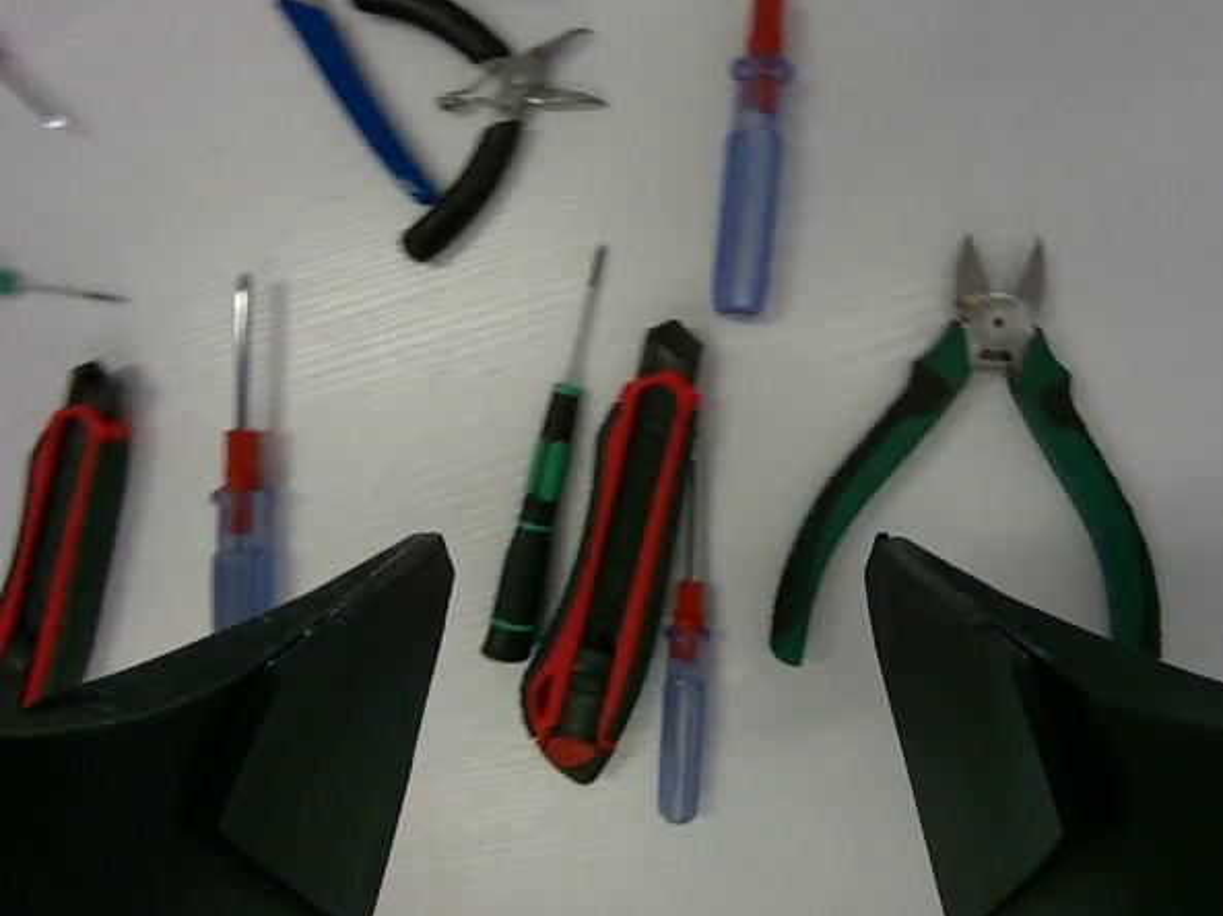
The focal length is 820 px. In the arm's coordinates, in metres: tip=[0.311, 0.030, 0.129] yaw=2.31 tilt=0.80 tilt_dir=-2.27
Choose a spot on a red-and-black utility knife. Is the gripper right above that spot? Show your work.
Red-and-black utility knife: pixel (584, 679)
Where the gripper would land: (712, 478)
Error right in the image ≈ -0.042 m
Error up in the image ≈ -0.066 m
Image right, in the arm's axes = (cos(yaw), sin(yaw)) = (cos(2.31), sin(2.31)) = (-0.674, 0.739)
Image up, in the arm's axes = (-sin(yaw), cos(yaw)) = (-0.739, -0.674)
Move = error right × image right + error up × image up = -0.042 × (-0.674, 0.739) + (-0.066) × (-0.739, -0.674) = (0.077, 0.013) m
Goal = tip + move = (0.311, 0.030) + (0.077, 0.013) = (0.388, 0.043) m
Distance to move = √(0.077² + 0.013²) = 0.078 m
Lined up (within 0.02 m)? 0.078 ≥ 0.02, so no
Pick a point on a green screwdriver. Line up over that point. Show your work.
Green screwdriver: pixel (516, 617)
Where the gripper would land: (712, 478)
Error right in the image ≈ -0.066 m
Error up in the image ≈ -0.047 m
Image right, in the arm's axes = (cos(yaw), sin(yaw)) = (cos(2.31), sin(2.31)) = (-0.674, 0.739)
Image up, in the arm's axes = (-sin(yaw), cos(yaw)) = (-0.739, -0.674)
Move = error right × image right + error up × image up = -0.066 × (-0.674, 0.739) + (-0.047) × (-0.739, -0.674) = (0.079, -0.017) m
Goal = tip + move = (0.311, 0.030) + (0.079, -0.017) = (0.390, 0.013) m
Distance to move = √(0.079² + (-0.017)²) = 0.081 m
Lined up already (within 0.02 m)? 0.081 ≥ 0.02, so no
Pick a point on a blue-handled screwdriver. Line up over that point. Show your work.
Blue-handled screwdriver: pixel (244, 562)
Where the gripper would land: (712, 478)
Error right in the image ≈ -0.168 m
Error up in the image ≈ -0.030 m
Image right, in the arm's axes = (cos(yaw), sin(yaw)) = (cos(2.31), sin(2.31)) = (-0.674, 0.739)
Image up, in the arm's axes = (-sin(yaw), cos(yaw)) = (-0.739, -0.674)
Move = error right × image right + error up × image up = -0.168 × (-0.674, 0.739) + (-0.030) × (-0.739, -0.674) = (0.135, -0.104) m
Goal = tip + move = (0.311, 0.030) + (0.135, -0.104) = (0.446, -0.074) m
Distance to move = √(0.135² + (-0.104)²) = 0.170 m
Lined up already (within 0.02 m)? 0.170 ≥ 0.02, so no
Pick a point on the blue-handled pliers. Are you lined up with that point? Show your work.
Blue-handled pliers: pixel (368, 118)
Where the gripper would land: (712, 478)
Error right in the image ≈ -0.116 m
Error up in the image ≈ 0.125 m
Image right, in the arm's axes = (cos(yaw), sin(yaw)) = (cos(2.31), sin(2.31)) = (-0.674, 0.739)
Image up, in the arm's axes = (-sin(yaw), cos(yaw)) = (-0.739, -0.674)
Move = error right × image right + error up × image up = -0.116 × (-0.674, 0.739) + 0.125 × (-0.739, -0.674) = (-0.014, -0.170) m
Goal = tip + move = (0.311, 0.030) + (-0.014, -0.170) = (0.297, -0.140) m
Distance to move = √((-0.014)² + (-0.170)²) = 0.171 m
Lined up (within 0.02 m)? 0.171 ≥ 0.02, so no
